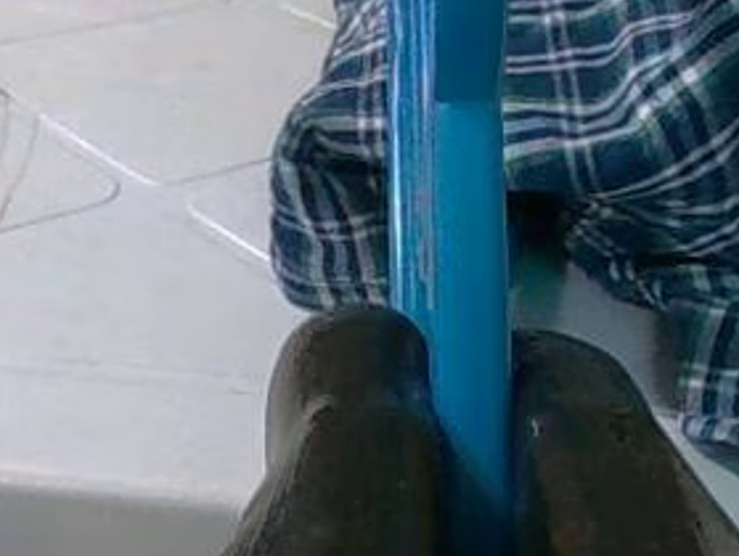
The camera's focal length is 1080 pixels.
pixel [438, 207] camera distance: 3 in
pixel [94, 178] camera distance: 11 in
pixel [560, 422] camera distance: 3 in
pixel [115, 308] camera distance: 9 in
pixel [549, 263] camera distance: 9 in
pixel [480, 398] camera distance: 3 in
